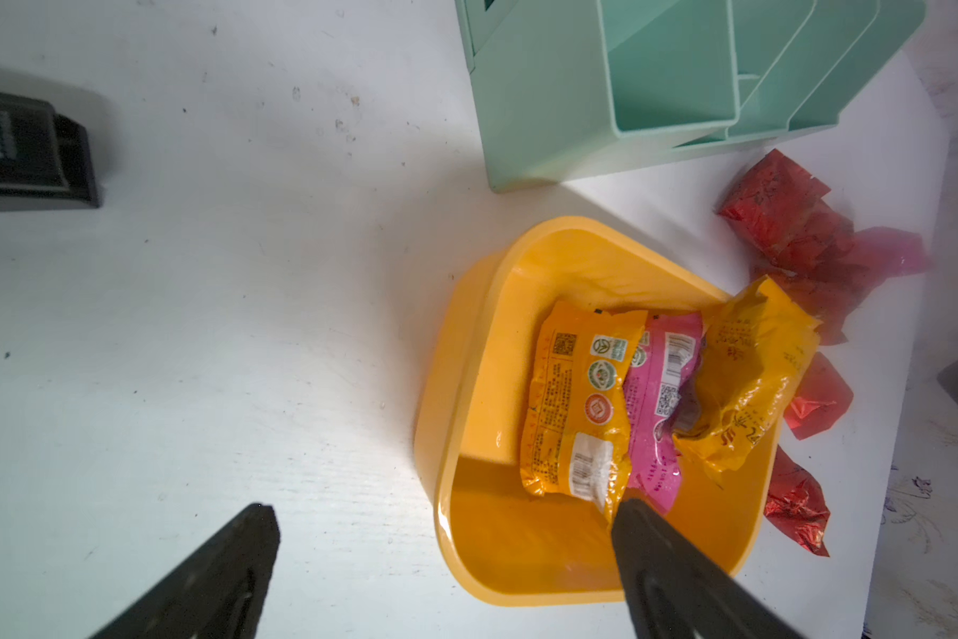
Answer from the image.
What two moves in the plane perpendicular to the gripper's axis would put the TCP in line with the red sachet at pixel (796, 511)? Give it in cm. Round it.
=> To center the red sachet at pixel (796, 511) on the tool axis, the gripper moves 31 cm right and 20 cm down.
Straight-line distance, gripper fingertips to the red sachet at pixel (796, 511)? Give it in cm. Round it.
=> Around 40 cm to the red sachet at pixel (796, 511).
